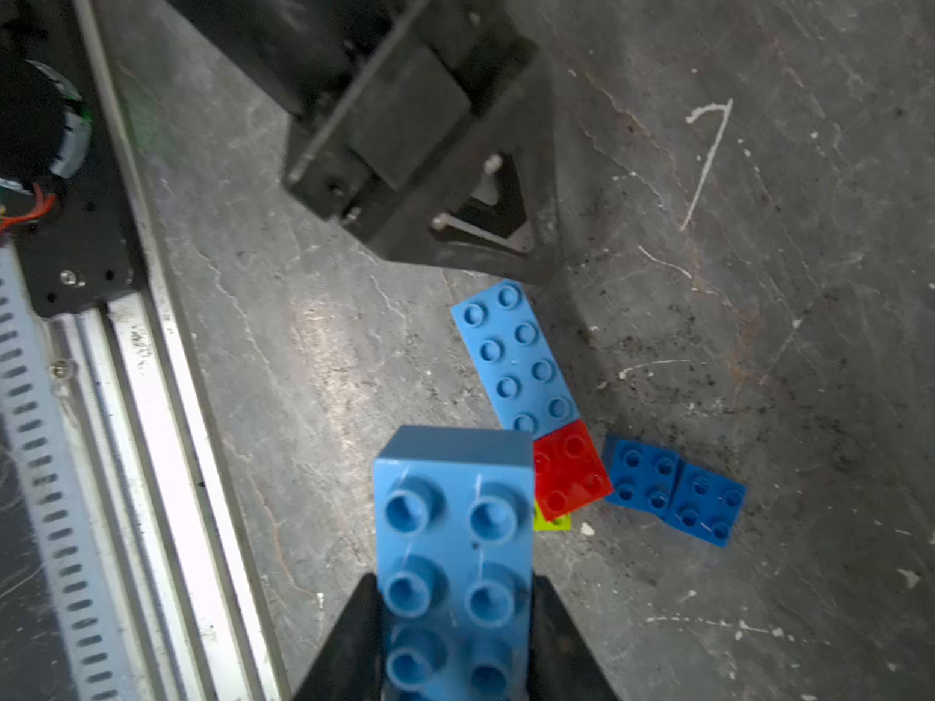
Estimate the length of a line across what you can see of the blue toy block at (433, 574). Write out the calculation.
True span ≈ 3.2 cm
Opposite edges: (378, 574), (530, 574)
Span in pixels = 530 − 378 = 152 px
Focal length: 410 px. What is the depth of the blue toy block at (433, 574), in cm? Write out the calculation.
Depth = focal length × true span ÷ span in pixels = 410 × 3.2 ÷ 152 = 8.6 cm
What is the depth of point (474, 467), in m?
0.080
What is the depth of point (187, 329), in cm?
24.7
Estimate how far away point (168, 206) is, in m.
0.247
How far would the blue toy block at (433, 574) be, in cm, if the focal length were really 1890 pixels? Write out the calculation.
Depth = focal length × true span ÷ span in pixels = 1890 × 3.2 ÷ 152 = 39.8 cm
